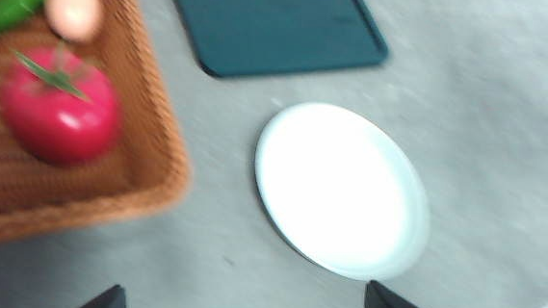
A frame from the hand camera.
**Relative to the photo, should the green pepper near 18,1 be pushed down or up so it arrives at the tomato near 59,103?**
Down.

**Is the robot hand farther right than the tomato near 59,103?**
Yes.

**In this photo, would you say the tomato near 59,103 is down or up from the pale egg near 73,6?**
Down.

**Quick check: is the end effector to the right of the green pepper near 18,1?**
Yes.

